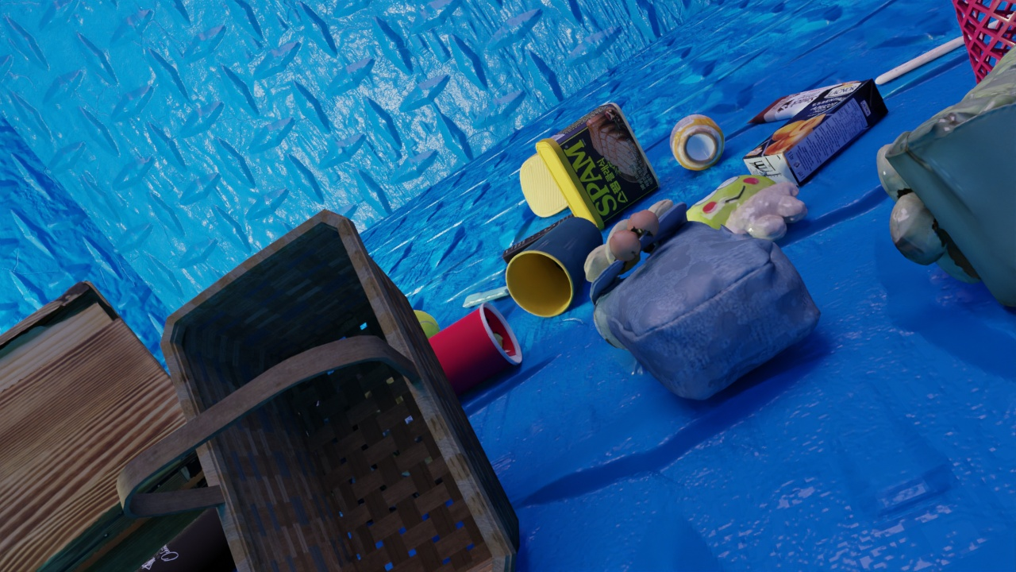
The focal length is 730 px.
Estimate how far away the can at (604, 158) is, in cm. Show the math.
Edge pixels: (573, 123), (623, 211)
Real span: about 13.2 cm
Span in the image = sqrt((623 - 573)^2 + (211 - 123)^2) = 101 px
Depth = focal length * real span / span in the image = 730 * 13.2 / 101 = 95.4 cm
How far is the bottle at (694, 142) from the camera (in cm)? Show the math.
Edge pixels: (697, 114), (697, 171)
Real span: about 7.2 cm
Span in the image = 171 - 114 = 57 px
Depth = focal length * real span / span in the image = 730 * 7.2 / 57 = 92.2 cm
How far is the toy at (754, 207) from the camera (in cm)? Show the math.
Edge pixels: (686, 216), (807, 210)
Real span: about 10.7 cm
Span in the image = sqrt((807 - 686)^2 + (216 - 210)^2) = 121 px
Depth = focal length * real span / span in the image = 730 * 10.7 / 121 = 64.6 cm
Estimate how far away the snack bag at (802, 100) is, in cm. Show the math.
Edge pixels: (748, 122), (858, 81)
Real span: about 14.1 cm
Span in the image = sqrt((858 - 748)^2 + (122 - 81)^2) = 117 px
Depth = focal length * real span / span in the image = 730 * 14.1 / 117 = 88.0 cm
